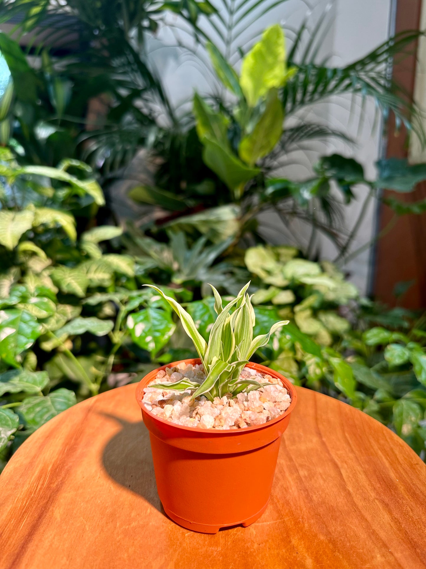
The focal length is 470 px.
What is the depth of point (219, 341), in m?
0.32
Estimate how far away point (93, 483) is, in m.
0.34
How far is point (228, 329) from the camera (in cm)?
32.3
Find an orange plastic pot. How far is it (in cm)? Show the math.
Position in the image: (215, 465)
Edge pixels: (156, 479), (278, 452)
Size in the image = √((278 − 156)² + (479 − 452)²) = 125 px
Real size ≈ 7.6 cm
Distance = focal length × real size / size in the image = 470 × 7.6 / 125 = 28.6 cm
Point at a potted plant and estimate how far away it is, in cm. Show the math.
Position in the image: (216, 421)
Edge pixels: (208, 532), (218, 293)
Size in the image = √((218 − 208)² + (532 − 293)²) = 239 px
Real size ≈ 15.2 cm
Distance = focal length × real size / size in the image = 470 × 15.2 / 239 = 29.9 cm
